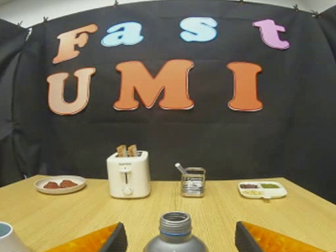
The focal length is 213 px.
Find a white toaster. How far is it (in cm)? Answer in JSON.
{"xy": [128, 174], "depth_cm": 72.0}
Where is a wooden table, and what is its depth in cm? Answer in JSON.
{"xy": [326, 216], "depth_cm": 49.7}
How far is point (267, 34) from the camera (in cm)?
90.2
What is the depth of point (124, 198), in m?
0.751
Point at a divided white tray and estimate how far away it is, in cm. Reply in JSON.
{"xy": [262, 190], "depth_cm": 75.5}
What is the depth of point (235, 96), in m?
0.957
